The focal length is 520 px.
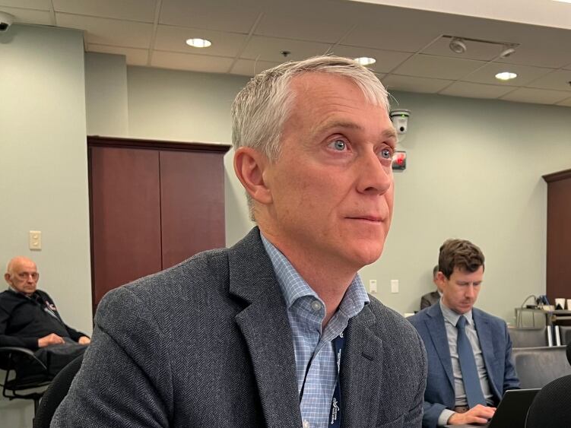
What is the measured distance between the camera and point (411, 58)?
4590 millimetres

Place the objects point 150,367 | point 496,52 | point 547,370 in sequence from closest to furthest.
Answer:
point 150,367 → point 547,370 → point 496,52

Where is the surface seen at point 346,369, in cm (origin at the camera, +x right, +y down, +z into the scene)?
(10, 27, 89)

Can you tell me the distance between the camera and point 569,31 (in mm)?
4039

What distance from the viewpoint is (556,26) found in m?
3.99

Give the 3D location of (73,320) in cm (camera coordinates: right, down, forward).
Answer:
(-164, 82, 397)

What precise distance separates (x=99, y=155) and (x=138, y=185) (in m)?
0.39

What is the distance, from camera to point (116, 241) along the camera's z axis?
4175mm

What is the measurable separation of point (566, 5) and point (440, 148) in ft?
6.51

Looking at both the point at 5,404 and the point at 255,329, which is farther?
the point at 5,404

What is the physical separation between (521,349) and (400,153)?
134 inches

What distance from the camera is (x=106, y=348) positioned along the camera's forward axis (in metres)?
0.70

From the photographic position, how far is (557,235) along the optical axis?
19.1 feet

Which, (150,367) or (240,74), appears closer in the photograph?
(150,367)

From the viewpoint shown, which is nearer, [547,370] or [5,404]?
[547,370]

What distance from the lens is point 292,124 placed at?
85 centimetres

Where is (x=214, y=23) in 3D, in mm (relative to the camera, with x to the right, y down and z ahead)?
(-530, -1432, 3865)

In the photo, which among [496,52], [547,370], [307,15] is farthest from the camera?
[496,52]

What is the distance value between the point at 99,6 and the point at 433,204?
3.82m

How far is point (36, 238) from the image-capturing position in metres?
3.87

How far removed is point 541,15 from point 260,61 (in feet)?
7.52

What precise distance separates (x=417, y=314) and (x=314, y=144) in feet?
5.75

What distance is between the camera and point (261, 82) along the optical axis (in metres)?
0.94
